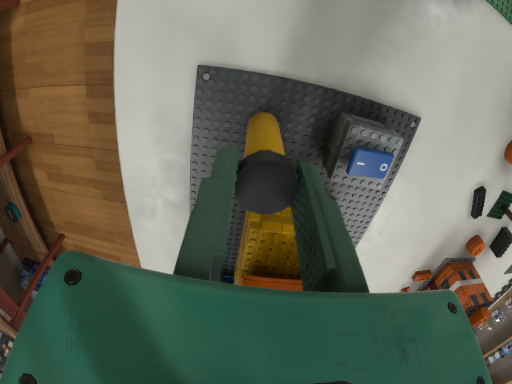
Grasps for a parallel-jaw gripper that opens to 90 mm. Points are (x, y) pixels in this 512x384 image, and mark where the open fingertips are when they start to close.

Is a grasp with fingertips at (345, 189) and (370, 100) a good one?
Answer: Yes

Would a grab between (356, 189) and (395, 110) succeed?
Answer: Yes

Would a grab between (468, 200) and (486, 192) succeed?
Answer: Yes

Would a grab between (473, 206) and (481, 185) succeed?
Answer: No

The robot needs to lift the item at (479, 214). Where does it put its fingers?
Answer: [[466, 207], [486, 197]]

